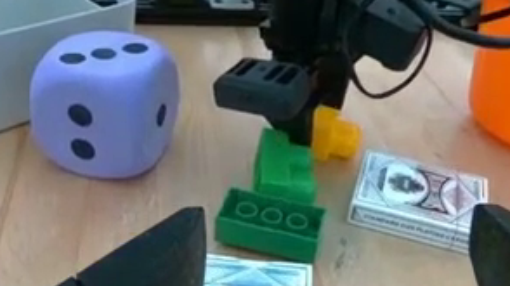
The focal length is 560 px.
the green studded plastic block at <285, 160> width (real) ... 1.6 inches
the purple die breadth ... 3.8 inches
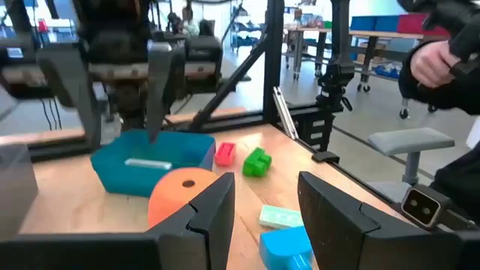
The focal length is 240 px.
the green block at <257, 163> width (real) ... 1.7 inches
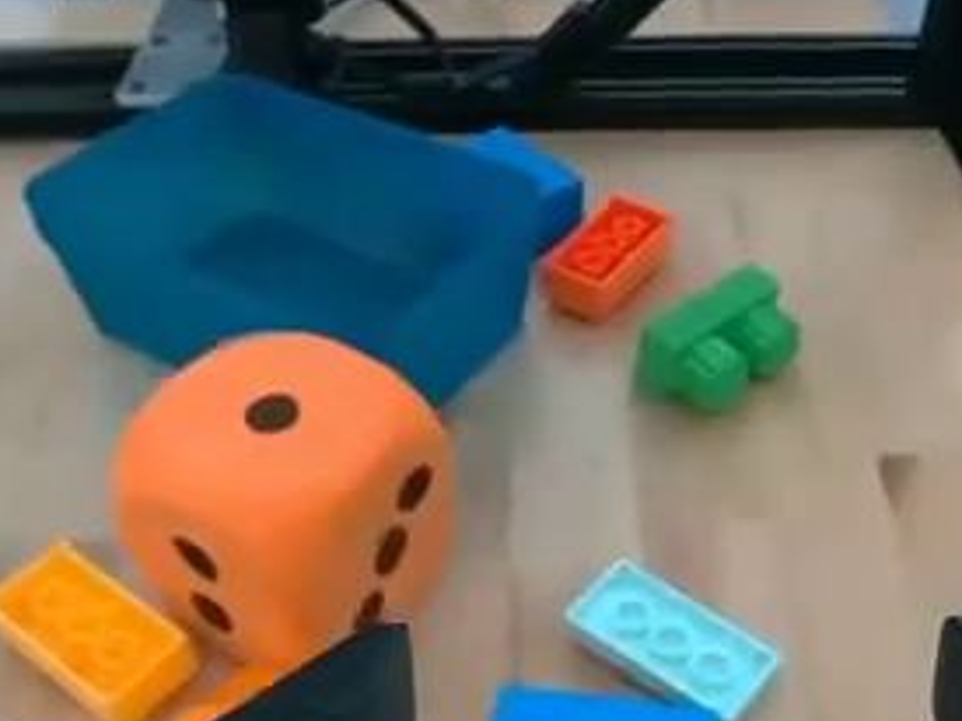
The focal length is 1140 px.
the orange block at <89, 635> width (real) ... 1.4 inches
